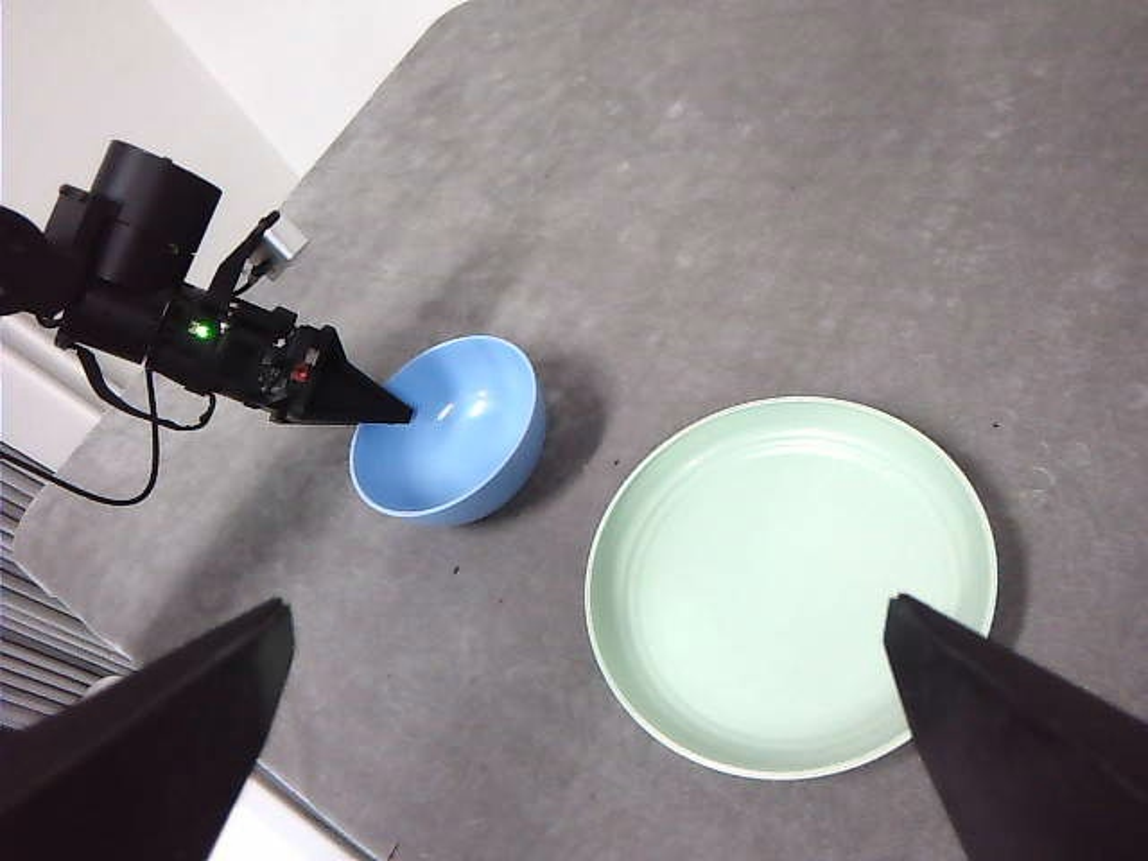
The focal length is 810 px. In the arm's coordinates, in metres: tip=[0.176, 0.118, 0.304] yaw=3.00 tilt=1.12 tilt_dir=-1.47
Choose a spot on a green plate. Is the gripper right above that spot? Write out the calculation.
Green plate: at (759, 542)
Spot straight below the gripper: below the picture
Error right in the picture ≈ -0.028 m
Error up in the picture ≈ 0.171 m
Picture right, in the arm's axes = (cos(yaw), sin(yaw)) = (cos(3.00), sin(3.00)) = (-0.990, 0.141)
Picture up, in the arm's axes = (-sin(yaw), cos(yaw)) = (-0.141, -0.990)
Move = error right * picture right + error up * picture up = -0.028 * (-0.990, 0.141) + 0.171 * (-0.141, -0.990) = (0.004, -0.173) m
Target = tip + move = (0.176, 0.118) + (0.004, -0.173) = (0.180, -0.055) m
Length of the move = sqrt(0.004^2 + (-0.173)^2) = 0.173 m
Lined up (within 0.02 m)? 0.173 >= 0.02, so no
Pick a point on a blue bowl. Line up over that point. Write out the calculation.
Blue bowl: at (449, 467)
Spot straight below the gripper: below the picture
Error right in the picture ≈ -0.223 m
Error up in the picture ≈ 0.268 m
Picture right, in the arm's axes = (cos(yaw), sin(yaw)) = (cos(3.00), sin(3.00)) = (-0.990, 0.141)
Picture up, in the arm's axes = (-sin(yaw), cos(yaw)) = (-0.141, -0.990)
Move = error right * picture right + error up * picture up = -0.223 * (-0.990, 0.141) + 0.268 * (-0.141, -0.990) = (0.183, -0.297) m
Target = tip + move = (0.176, 0.118) + (0.183, -0.297) = (0.359, -0.179) m
Length of the move = sqrt(0.183^2 + (-0.297)^2) = 0.349 m
Lined up before moving (within 0.02 m)? 0.349 >= 0.02, so no
